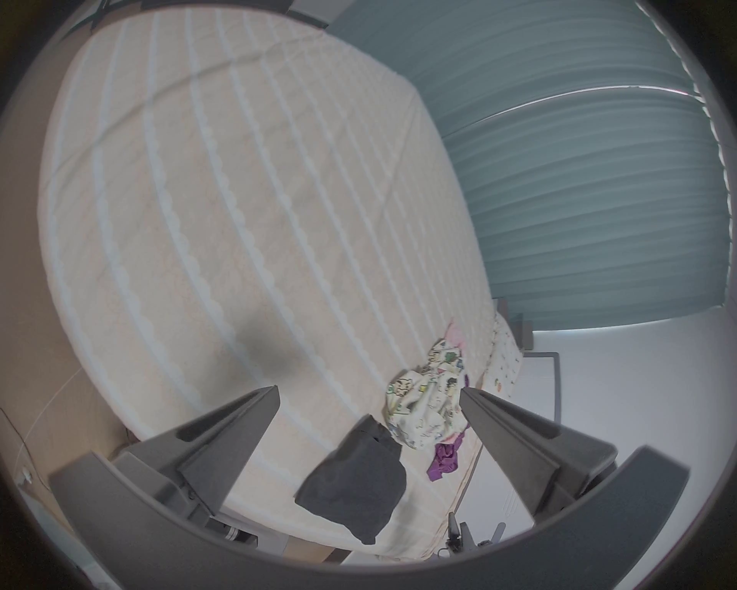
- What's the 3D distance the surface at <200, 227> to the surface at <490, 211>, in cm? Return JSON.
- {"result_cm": 159.5}
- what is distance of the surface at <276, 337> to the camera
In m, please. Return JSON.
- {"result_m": 0.244}
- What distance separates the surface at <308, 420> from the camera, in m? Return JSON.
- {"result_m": 0.260}
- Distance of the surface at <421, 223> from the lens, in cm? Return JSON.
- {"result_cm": 55.6}
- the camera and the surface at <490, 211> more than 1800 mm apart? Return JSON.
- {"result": false}
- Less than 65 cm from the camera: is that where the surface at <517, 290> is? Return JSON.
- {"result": false}
